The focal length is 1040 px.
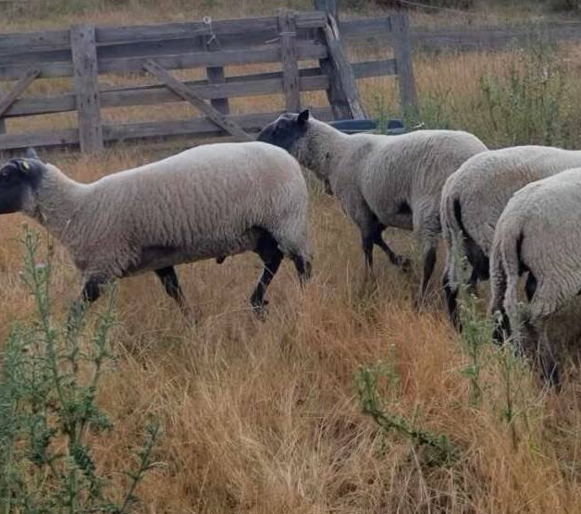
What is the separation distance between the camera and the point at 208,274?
712 cm

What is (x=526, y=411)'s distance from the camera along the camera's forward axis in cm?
388

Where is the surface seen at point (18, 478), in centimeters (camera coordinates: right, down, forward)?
(-90, 74, 341)

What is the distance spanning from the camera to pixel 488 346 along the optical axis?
4369 mm

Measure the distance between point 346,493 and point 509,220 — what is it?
162 cm

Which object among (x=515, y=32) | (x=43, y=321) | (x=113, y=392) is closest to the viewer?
(x=43, y=321)

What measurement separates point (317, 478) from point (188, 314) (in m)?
2.32

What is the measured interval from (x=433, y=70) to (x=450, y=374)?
368 inches

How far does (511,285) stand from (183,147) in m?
6.90

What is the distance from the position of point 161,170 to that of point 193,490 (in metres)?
2.70

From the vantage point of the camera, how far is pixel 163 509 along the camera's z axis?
12.1ft

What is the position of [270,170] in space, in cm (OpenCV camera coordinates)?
(-12, -52, 632)

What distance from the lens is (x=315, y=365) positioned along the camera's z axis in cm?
498

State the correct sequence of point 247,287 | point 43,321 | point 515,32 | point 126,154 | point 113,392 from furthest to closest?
1. point 515,32
2. point 126,154
3. point 247,287
4. point 113,392
5. point 43,321

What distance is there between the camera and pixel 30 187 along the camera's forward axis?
20.2 ft

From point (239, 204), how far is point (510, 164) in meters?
1.58

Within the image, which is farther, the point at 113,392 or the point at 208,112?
the point at 208,112

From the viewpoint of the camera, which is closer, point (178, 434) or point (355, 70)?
point (178, 434)

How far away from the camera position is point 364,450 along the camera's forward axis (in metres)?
4.07

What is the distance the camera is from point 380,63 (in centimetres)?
1193

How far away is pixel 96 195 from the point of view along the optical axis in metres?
6.16

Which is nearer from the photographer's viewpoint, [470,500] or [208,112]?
[470,500]

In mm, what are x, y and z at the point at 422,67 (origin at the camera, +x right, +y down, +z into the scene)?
(1734, -2498, 14005)
